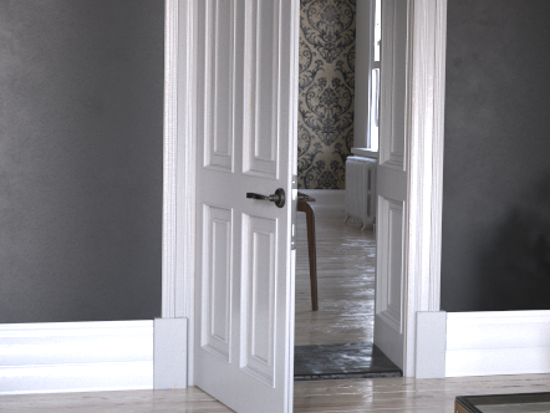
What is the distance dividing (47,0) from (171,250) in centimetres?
130

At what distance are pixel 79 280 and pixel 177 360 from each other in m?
0.60

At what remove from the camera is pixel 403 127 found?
581 cm

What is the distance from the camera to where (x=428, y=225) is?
556cm

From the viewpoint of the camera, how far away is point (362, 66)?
14.2m

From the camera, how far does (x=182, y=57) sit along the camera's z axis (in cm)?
531

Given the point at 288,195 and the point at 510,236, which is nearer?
the point at 288,195

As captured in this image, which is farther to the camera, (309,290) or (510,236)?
(309,290)

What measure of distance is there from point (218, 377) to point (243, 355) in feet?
1.05

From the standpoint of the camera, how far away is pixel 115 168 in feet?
17.4

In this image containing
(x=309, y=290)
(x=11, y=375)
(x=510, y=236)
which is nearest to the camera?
(x=11, y=375)

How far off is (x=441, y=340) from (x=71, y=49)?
7.55ft

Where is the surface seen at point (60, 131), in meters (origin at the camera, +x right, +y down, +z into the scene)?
(-0.99, -0.35, 5.26)

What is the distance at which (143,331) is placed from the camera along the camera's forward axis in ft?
17.7

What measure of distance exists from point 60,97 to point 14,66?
0.25m

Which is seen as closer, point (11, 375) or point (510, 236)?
point (11, 375)

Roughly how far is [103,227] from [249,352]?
1004 mm

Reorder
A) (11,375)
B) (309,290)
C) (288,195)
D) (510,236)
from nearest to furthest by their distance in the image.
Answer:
(288,195), (11,375), (510,236), (309,290)

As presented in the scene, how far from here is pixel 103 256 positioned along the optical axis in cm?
534

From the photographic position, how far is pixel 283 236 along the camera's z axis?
4.44 metres

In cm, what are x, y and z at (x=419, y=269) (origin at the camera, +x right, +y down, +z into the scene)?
(74, 32, 557)

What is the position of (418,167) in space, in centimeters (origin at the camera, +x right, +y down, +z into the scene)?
(72, -20, 553)

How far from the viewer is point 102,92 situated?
528 cm
